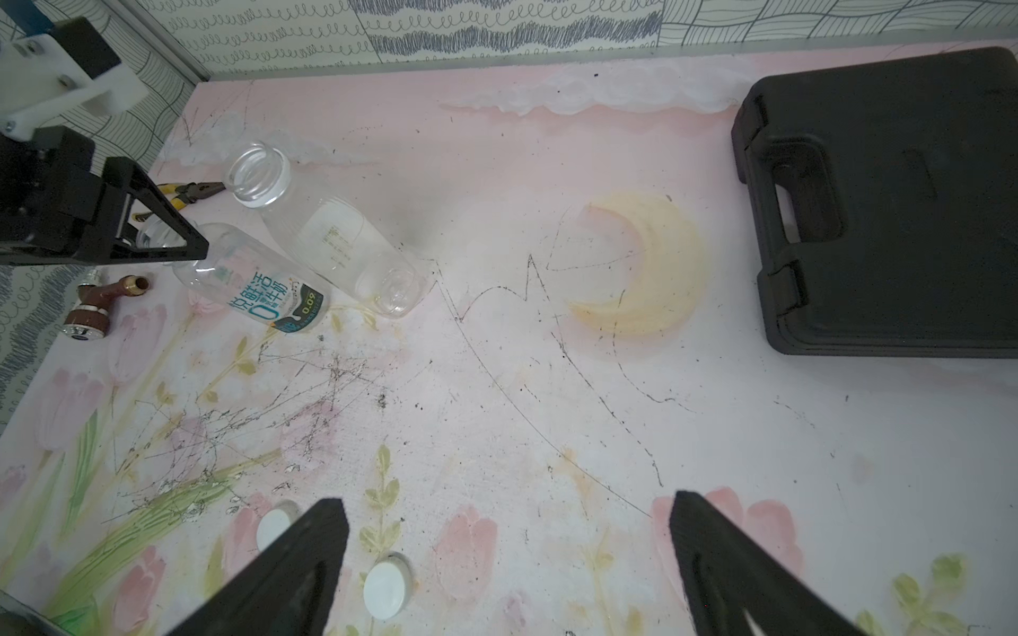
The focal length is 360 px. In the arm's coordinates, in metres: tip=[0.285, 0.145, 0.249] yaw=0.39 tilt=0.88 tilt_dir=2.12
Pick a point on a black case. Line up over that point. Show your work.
Black case: at (893, 204)
Spot straight below the gripper: (557, 487)
Error right in the picture ~ 0.262 m
Error up in the picture ~ 0.184 m
Picture right, in the arm's axes = (cos(yaw), sin(yaw)) = (cos(0.39), sin(0.39)) = (0.925, 0.380)
Picture up, in the arm's axes = (-sin(yaw), cos(yaw)) = (-0.380, 0.925)
Move = error right * picture right + error up * picture up = 0.262 * (0.925, 0.380) + 0.184 * (-0.380, 0.925) = (0.172, 0.270) m
New position = tip + move = (0.285, 0.145) + (0.172, 0.270) = (0.457, 0.415) m
Distance to move = sqrt(0.172**2 + 0.270**2) = 0.320 m
Already lined up (within 0.02 m)? 0.320 >= 0.02, so no
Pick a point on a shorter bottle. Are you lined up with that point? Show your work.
Shorter bottle: at (259, 285)
Spot straight below the gripper: (557, 487)
Error right in the picture ~ -0.264 m
Error up in the picture ~ 0.158 m
Picture right, in the arm's axes = (cos(yaw), sin(yaw)) = (cos(0.39), sin(0.39)) = (0.925, 0.380)
Picture up, in the arm's axes = (-sin(yaw), cos(yaw)) = (-0.380, 0.925)
Move = error right * picture right + error up * picture up = -0.264 * (0.925, 0.380) + 0.158 * (-0.380, 0.925) = (-0.304, 0.046) m
New position = tip + move = (0.285, 0.145) + (-0.304, 0.046) = (-0.019, 0.191) m
Distance to move = sqrt((-0.304)**2 + 0.046**2) = 0.307 m
Lined up (within 0.02 m)? 0.307 >= 0.02, so no
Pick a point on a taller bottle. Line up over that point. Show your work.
Taller bottle: at (330, 237)
Spot straight below the gripper: (557, 487)
Error right in the picture ~ -0.156 m
Error up in the picture ~ 0.162 m
Picture right, in the arm's axes = (cos(yaw), sin(yaw)) = (cos(0.39), sin(0.39)) = (0.925, 0.380)
Picture up, in the arm's axes = (-sin(yaw), cos(yaw)) = (-0.380, 0.925)
Move = error right * picture right + error up * picture up = -0.156 * (0.925, 0.380) + 0.162 * (-0.380, 0.925) = (-0.206, 0.091) m
New position = tip + move = (0.285, 0.145) + (-0.206, 0.091) = (0.079, 0.236) m
Distance to move = sqrt((-0.206)**2 + 0.091**2) = 0.225 m
Already lined up (within 0.02 m)? 0.225 >= 0.02, so no
